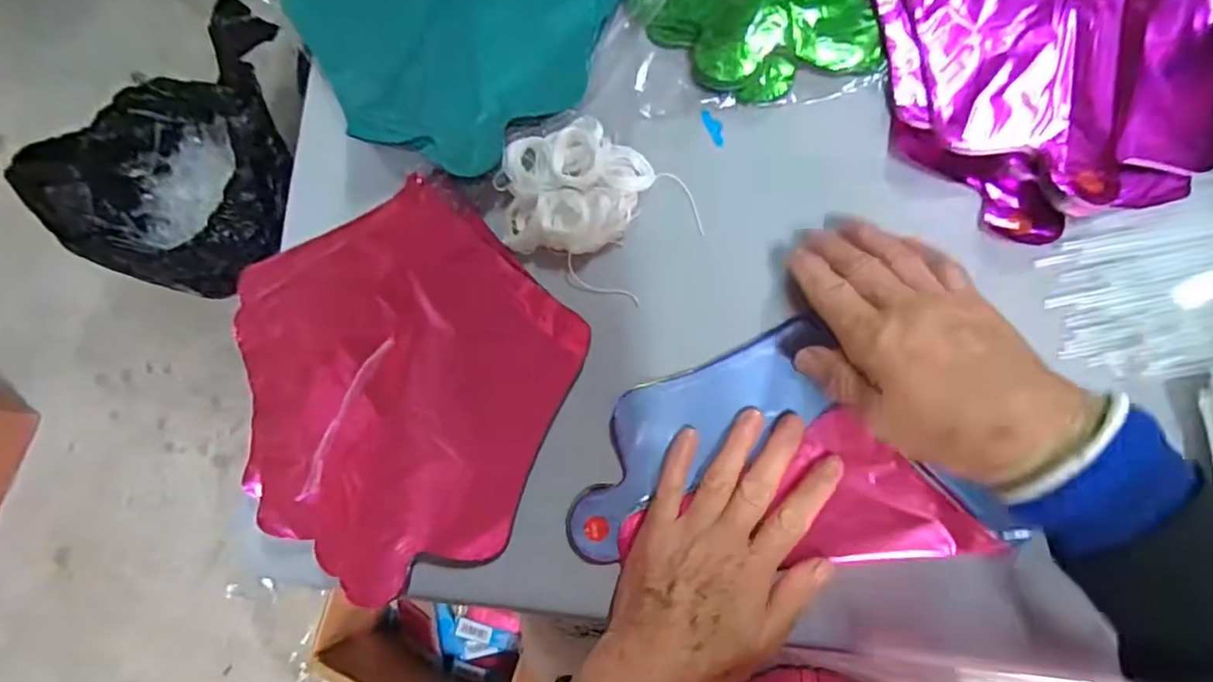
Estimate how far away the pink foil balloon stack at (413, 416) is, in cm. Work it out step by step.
Edge pixels: (405, 183), (405, 591)
Physical size ≈ 26.7 cm
Size in pixels = 591 − 183 = 408 px
Focal length ≈ 590 px
Depth = focal length × physical size / size in pixels = 590 × 26.7 / 408 = 38.6 cm
